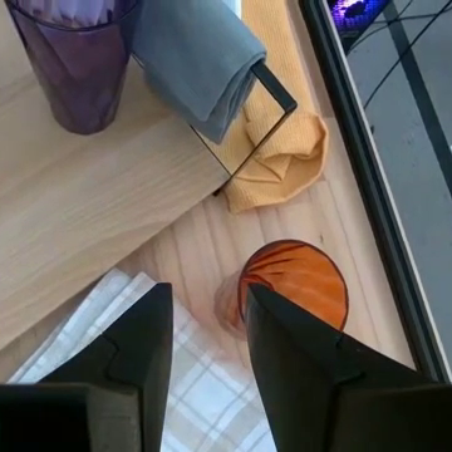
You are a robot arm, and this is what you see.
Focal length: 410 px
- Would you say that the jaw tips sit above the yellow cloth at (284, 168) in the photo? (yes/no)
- No.
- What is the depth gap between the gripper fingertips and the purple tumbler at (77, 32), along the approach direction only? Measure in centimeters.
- 16.1 cm or so.
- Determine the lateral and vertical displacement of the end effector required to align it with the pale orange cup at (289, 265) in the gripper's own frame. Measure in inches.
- The sideways and vertical offset from the gripper's axis to the pale orange cup at (289, 265) is 3.5 in to the right and 3.9 in down.
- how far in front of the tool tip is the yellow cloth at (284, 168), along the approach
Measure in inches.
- Around 13.5 in to go.
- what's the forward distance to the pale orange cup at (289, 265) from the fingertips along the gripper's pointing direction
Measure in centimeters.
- Still 22.8 cm.
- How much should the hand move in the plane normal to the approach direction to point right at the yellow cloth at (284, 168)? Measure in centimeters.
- Aligning the claw with the yellow cloth at (284, 168) in the gripper frame takes 10.6 cm to the right and 3.9 cm down.
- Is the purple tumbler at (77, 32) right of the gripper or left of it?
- Left, I think.
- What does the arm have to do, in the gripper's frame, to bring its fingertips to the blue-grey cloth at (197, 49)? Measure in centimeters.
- You'd move 0.4 cm to the right, 7.3 cm up and 21.0 cm forward.
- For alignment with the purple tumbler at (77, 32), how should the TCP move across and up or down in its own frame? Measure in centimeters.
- In the gripper frame, pointing the fingers straight at the purple tumbler at (77, 32) calls for a shift of 6.8 cm to the left and 8.0 cm up.
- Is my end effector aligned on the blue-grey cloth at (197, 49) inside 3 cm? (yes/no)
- No
